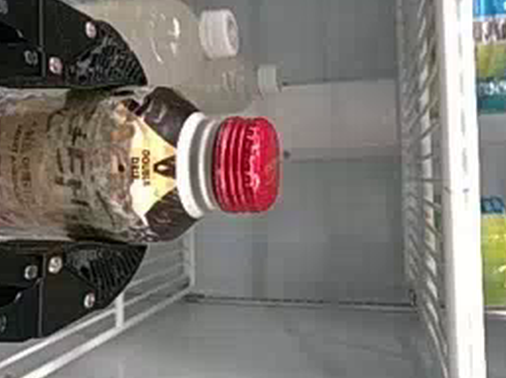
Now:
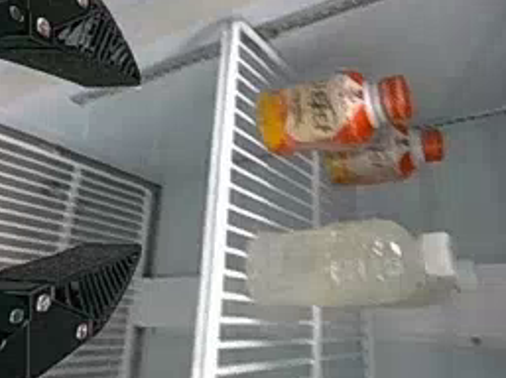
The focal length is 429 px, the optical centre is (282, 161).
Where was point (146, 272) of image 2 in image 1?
out of view
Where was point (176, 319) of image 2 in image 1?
out of view
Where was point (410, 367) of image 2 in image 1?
hidden
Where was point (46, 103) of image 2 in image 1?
out of view
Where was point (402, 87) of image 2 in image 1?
out of view
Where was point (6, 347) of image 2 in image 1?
on the gripper
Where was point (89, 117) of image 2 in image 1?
out of view
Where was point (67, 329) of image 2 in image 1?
on the gripper
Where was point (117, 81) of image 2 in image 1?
out of view
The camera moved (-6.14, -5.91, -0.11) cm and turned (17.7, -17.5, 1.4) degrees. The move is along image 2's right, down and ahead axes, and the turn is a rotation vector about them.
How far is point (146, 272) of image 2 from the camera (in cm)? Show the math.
Match in image 1: out of view, so can't triangulate
Depth by eye ≈ 81.9 cm
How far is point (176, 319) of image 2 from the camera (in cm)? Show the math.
Match in image 1: out of view, so can't triangulate
Depth by eye ≈ 72.9 cm
